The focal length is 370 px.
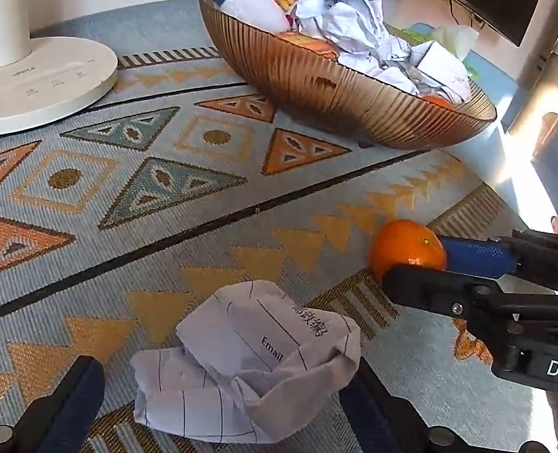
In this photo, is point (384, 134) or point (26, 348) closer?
point (26, 348)

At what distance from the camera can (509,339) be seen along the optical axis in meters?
0.101

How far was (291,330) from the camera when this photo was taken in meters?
0.103

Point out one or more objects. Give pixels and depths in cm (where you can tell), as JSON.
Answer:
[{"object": "crumpled paper ball", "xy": [252, 367]}, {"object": "table", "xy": [115, 200], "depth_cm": 17.0}, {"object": "white lamp", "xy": [26, 87], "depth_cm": 19.5}]

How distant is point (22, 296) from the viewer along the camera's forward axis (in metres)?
0.120

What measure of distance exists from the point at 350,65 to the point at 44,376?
0.788 ft

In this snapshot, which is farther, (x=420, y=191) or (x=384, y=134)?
(x=420, y=191)

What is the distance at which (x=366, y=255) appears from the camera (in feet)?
0.641

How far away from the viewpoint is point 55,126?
0.649 feet

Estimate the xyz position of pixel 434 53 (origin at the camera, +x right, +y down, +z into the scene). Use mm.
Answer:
(148, -160, 290)

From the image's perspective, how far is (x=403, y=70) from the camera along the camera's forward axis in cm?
27.4

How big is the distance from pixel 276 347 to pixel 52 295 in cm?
9.4

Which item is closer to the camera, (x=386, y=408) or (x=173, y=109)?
(x=386, y=408)

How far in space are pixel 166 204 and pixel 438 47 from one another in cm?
28.3

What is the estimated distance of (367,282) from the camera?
18.2 centimetres

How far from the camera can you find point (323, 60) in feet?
0.608

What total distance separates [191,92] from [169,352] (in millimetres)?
218

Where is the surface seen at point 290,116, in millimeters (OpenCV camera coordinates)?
(11, -87, 282)
